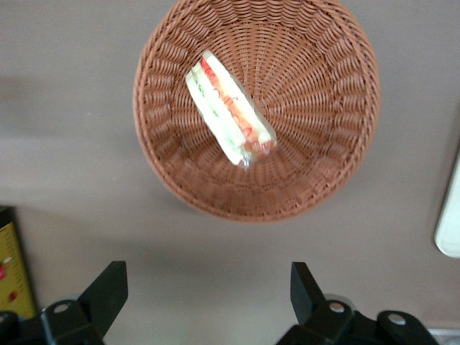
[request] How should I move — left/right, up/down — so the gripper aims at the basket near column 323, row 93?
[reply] 13.2 cm to the right, then 12.5 cm up.
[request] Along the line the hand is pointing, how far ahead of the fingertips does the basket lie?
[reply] 22.1 cm.
